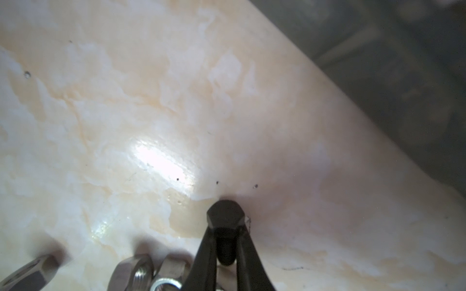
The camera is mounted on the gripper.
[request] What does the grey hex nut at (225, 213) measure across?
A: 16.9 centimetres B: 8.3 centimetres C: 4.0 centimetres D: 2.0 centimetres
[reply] D
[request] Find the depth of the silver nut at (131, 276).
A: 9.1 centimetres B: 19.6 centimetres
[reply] A
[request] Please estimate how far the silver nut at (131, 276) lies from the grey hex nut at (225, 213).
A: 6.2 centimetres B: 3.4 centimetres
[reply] A
